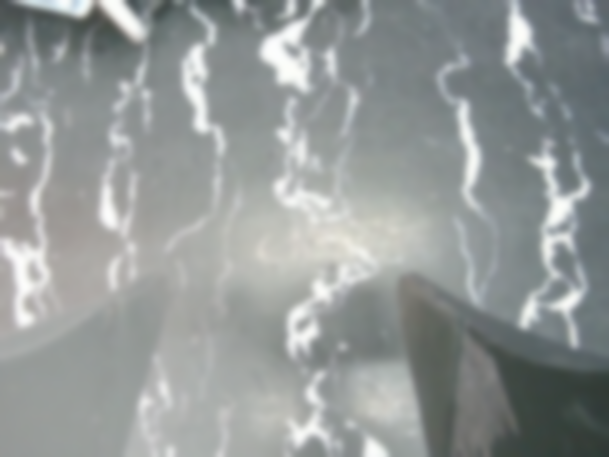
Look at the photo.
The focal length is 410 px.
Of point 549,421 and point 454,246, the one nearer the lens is point 549,421.
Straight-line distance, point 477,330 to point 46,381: 89 millimetres.
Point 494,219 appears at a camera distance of 213 millimetres.
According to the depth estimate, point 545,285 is 207 millimetres from the camera.
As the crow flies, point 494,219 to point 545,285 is 41 millimetres.
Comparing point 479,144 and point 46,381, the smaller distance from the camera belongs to point 46,381.
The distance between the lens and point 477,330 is 90 millimetres.
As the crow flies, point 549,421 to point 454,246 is 158 millimetres.
